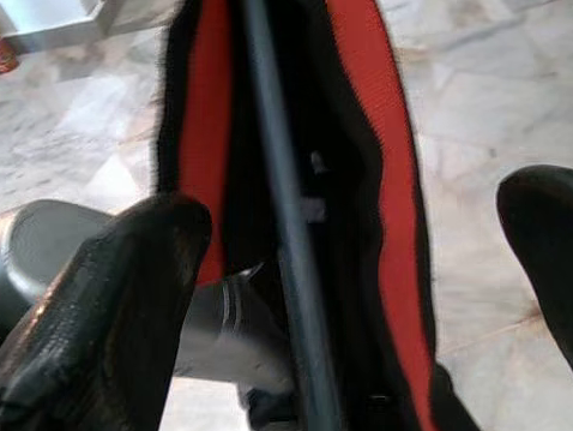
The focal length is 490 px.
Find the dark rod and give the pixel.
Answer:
(285, 231)

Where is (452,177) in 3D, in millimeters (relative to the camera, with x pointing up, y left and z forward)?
(75, -326, 940)

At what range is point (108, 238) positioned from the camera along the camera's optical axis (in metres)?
0.072

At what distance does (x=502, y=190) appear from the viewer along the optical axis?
0.102 metres

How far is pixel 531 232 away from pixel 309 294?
0.048 meters

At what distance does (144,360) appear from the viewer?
0.069 metres

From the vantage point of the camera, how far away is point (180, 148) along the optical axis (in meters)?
0.108

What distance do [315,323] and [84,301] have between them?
2.12 inches

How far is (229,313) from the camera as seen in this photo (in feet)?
0.979

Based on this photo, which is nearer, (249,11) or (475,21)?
(249,11)

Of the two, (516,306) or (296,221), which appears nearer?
(296,221)

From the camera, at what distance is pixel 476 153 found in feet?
3.152

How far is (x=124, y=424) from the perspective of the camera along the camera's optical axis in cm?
6.4

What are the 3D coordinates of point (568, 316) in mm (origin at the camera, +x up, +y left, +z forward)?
(-17, -48, 79)

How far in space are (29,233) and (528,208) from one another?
0.877 ft

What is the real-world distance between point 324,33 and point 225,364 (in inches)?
10.27

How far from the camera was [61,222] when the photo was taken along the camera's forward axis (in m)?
0.290

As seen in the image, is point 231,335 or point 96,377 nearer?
point 96,377
